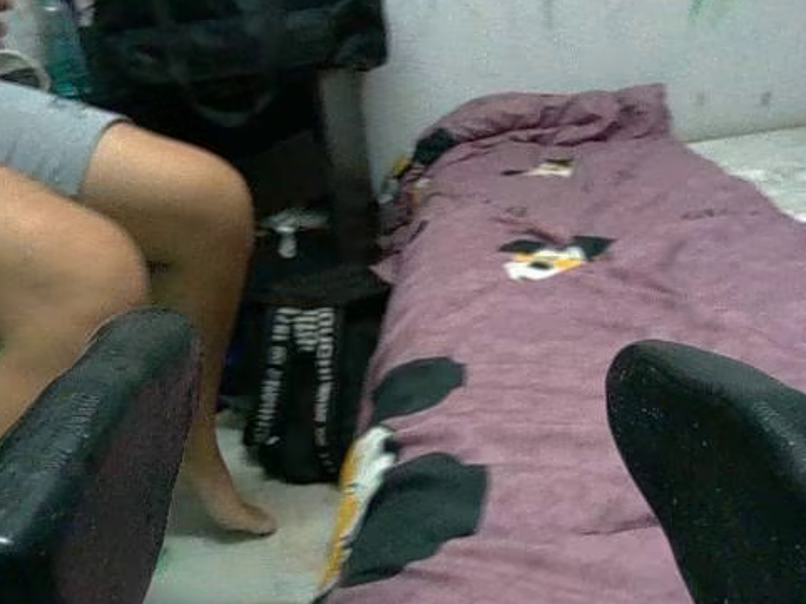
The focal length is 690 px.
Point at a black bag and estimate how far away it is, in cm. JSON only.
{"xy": [211, 17], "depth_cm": 102.2}
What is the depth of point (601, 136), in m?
1.30
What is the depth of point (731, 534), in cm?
7.4
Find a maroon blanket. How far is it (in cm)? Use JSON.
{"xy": [542, 603], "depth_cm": 27.0}
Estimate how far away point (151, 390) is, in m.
0.08
